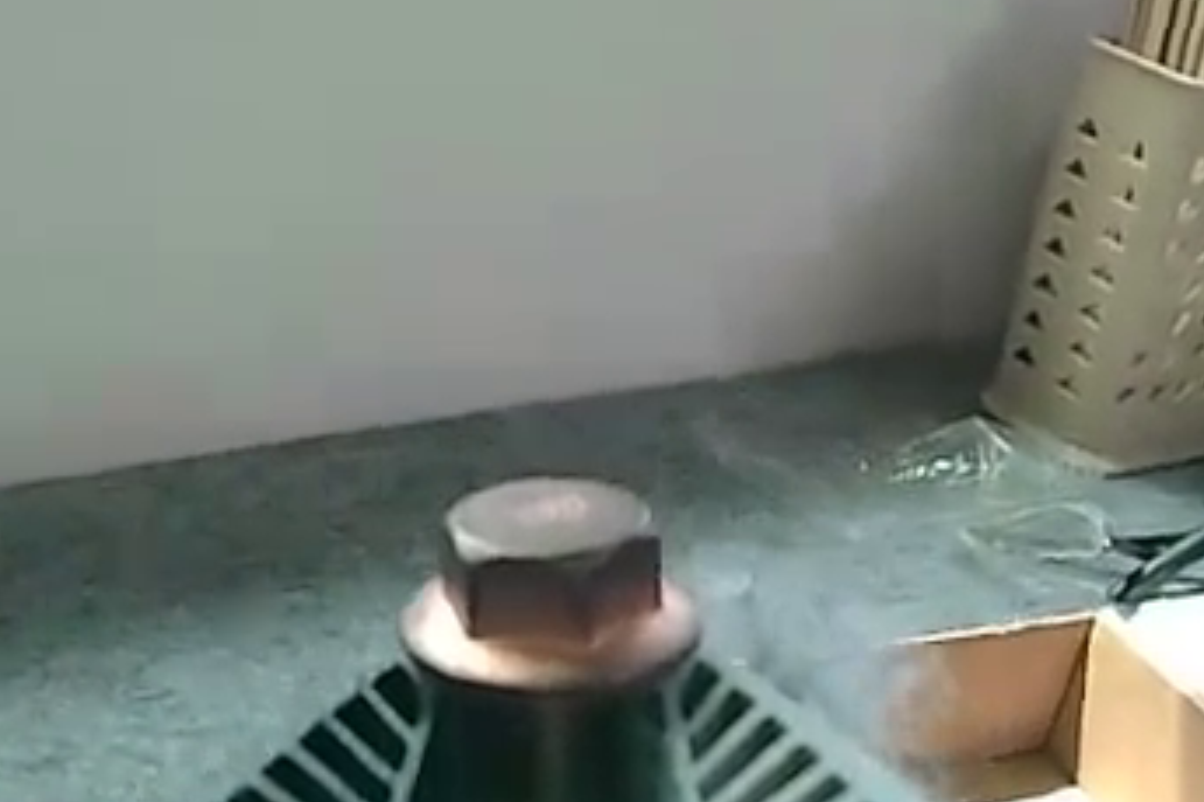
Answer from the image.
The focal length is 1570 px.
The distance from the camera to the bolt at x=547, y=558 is 0.10 m.
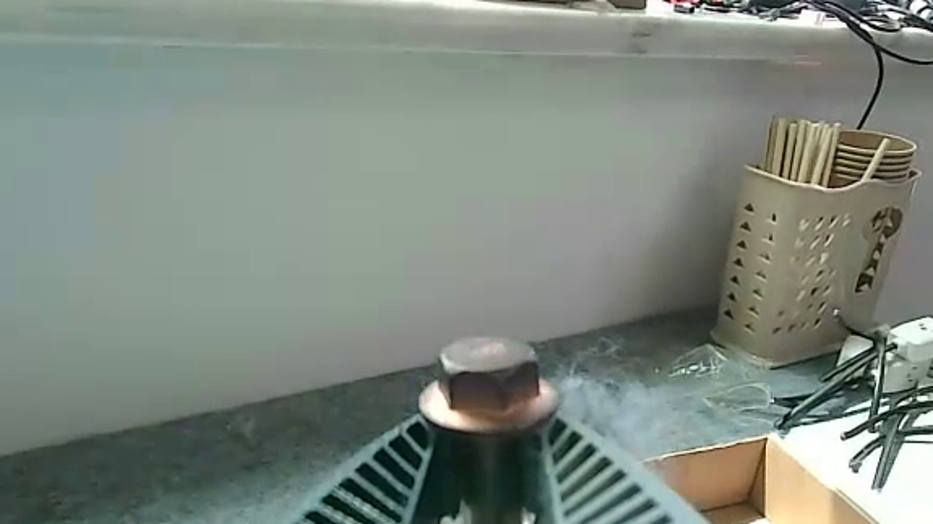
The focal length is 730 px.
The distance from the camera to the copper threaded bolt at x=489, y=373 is 0.11 m.
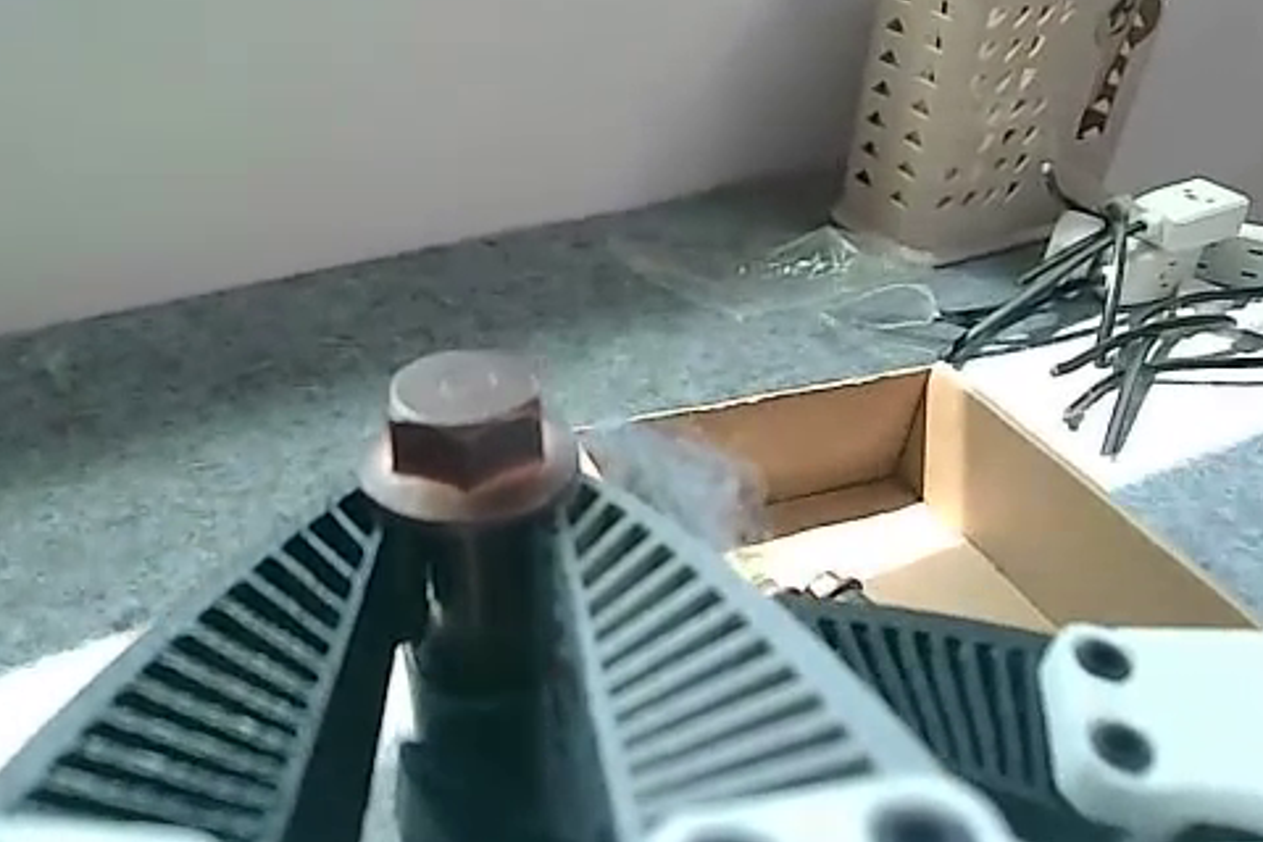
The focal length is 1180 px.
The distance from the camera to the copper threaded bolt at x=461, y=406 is 0.12 m.
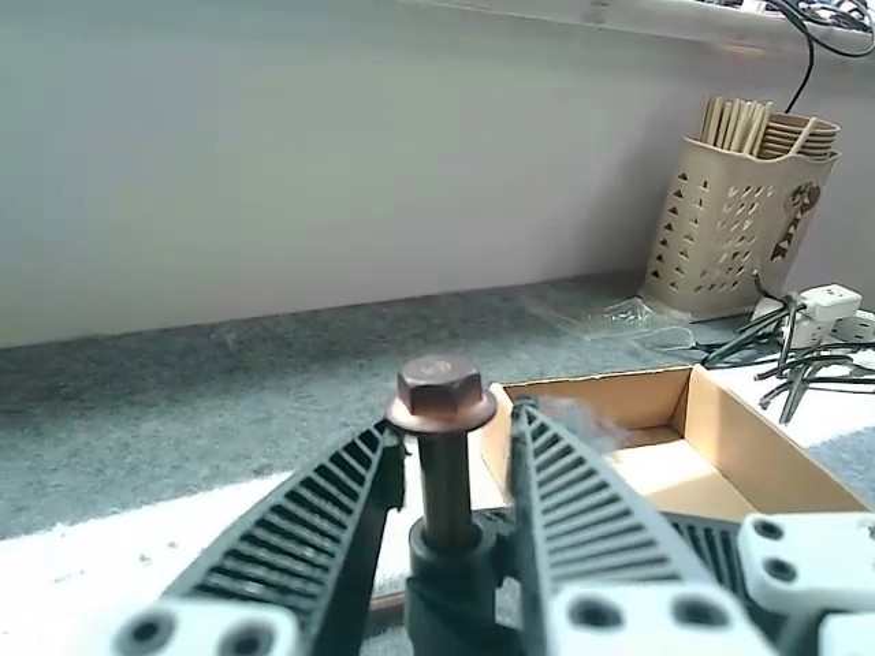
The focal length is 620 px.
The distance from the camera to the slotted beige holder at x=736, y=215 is 0.55 m.
